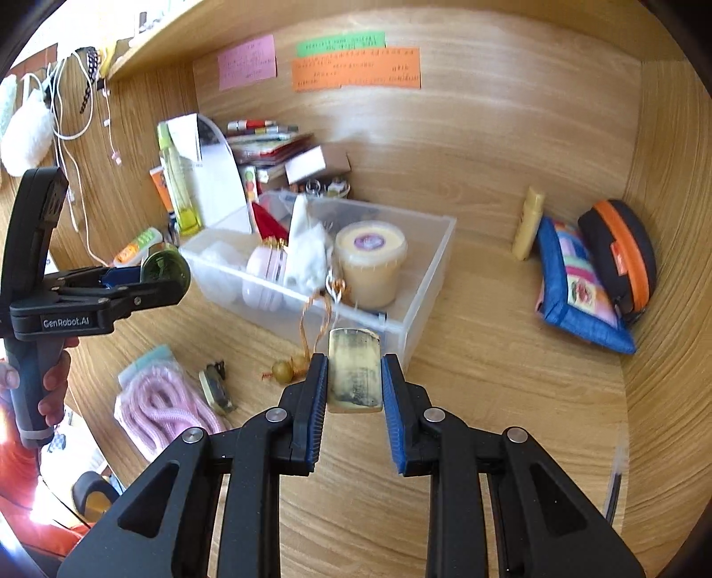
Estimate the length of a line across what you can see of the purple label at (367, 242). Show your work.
Physical size ≈ 2.9 cm
Endpoints: (353, 242), (385, 242)
Size in pixels = 385 − 353 = 32 px
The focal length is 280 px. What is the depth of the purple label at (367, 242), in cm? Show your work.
Depth = focal length × physical size ÷ size in pixels = 280 × 2.9 ÷ 32 = 25.4 cm
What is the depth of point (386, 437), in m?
0.18
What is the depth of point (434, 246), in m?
0.29
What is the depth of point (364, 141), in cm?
37.6
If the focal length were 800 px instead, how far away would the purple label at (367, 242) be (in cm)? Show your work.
Depth = focal length × physical size ÷ size in pixels = 800 × 2.9 ÷ 32 = 72.5 cm
